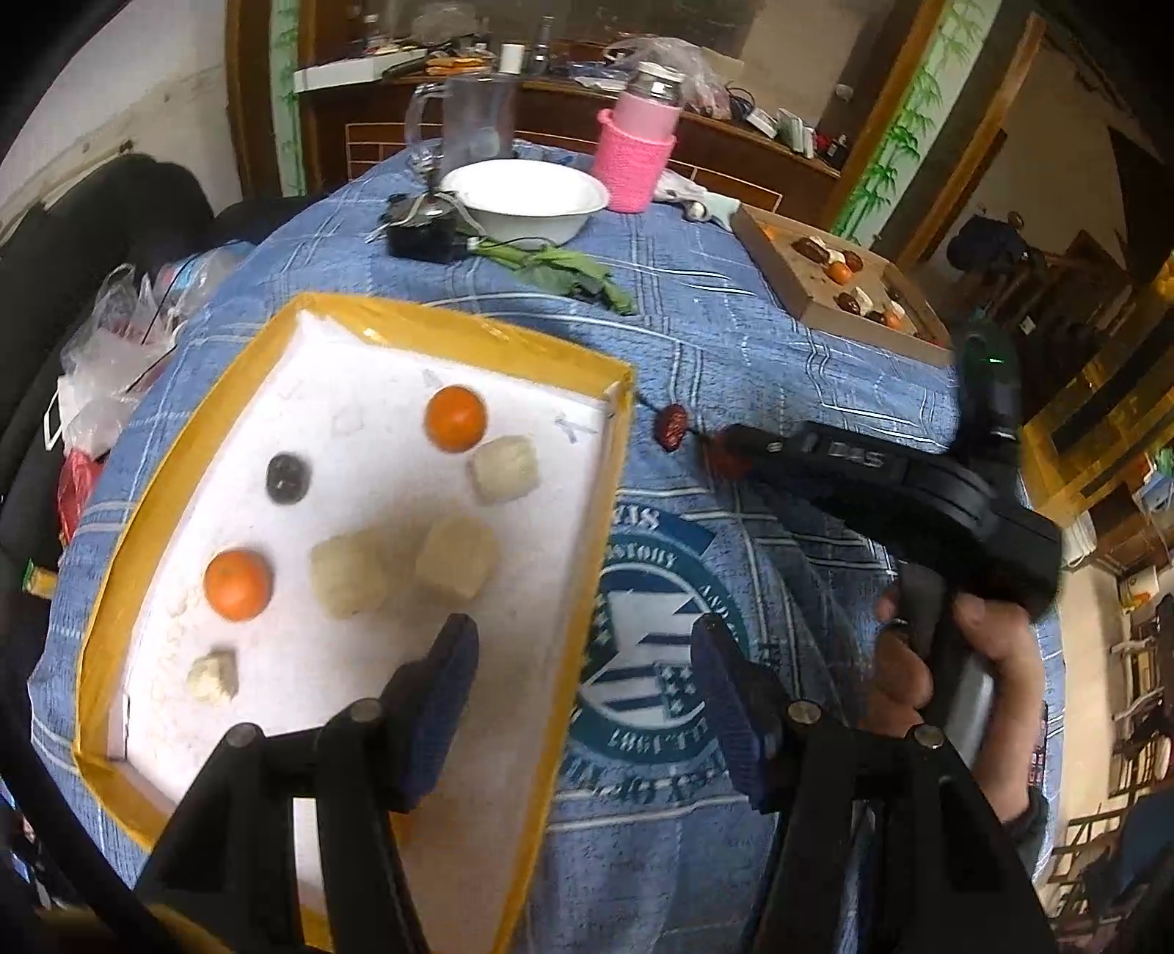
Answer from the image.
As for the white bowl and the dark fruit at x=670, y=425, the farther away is the white bowl.
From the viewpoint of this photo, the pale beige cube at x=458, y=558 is 18.4 cm away.
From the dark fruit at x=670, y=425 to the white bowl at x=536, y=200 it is 28.1 cm.
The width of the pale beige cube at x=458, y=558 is 3.2 cm.
